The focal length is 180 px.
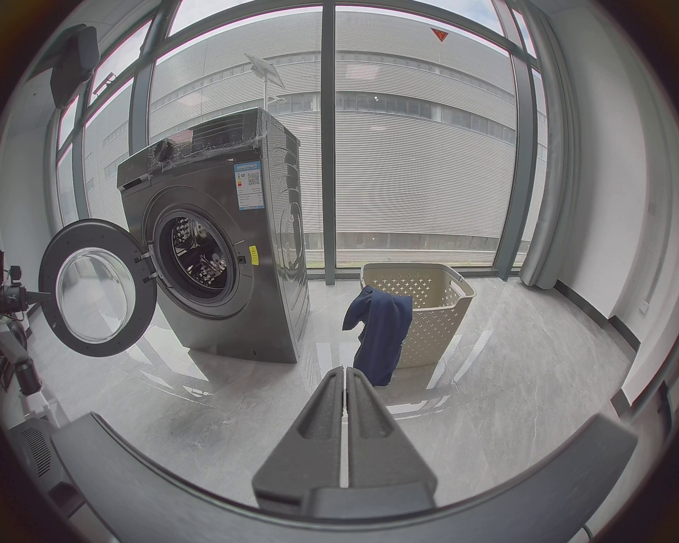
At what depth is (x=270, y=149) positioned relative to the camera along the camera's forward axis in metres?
0.391

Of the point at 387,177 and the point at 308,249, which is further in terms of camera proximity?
the point at 308,249

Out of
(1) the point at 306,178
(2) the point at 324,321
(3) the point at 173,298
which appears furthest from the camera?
(1) the point at 306,178

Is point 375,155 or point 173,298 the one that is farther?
point 375,155

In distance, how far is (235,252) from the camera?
0.475 m

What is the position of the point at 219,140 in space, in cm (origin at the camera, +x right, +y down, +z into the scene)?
(-28.3, -30.4, 32.6)

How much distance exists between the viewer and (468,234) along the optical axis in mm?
1284

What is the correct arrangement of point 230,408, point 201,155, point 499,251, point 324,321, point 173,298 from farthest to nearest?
point 499,251
point 324,321
point 173,298
point 230,408
point 201,155

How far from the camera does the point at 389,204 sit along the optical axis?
1.176 metres

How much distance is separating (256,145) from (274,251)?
0.263m

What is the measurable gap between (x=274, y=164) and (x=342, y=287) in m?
0.915

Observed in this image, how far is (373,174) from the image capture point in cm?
108.1

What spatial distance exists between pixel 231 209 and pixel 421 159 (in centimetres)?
116.6

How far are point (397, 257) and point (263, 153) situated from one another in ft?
3.873

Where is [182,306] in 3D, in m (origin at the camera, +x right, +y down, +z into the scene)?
(-0.614, 0.140, 0.574)

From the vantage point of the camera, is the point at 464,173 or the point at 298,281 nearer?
the point at 298,281

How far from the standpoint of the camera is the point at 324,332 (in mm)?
875

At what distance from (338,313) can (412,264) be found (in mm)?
481

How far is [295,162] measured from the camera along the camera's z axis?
2.081ft

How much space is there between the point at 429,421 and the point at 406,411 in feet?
0.284

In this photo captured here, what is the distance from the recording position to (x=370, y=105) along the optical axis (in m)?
0.878

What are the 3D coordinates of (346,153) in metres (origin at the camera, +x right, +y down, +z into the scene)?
(0.036, -0.721, 1.021)

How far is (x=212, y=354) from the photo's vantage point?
0.699 meters
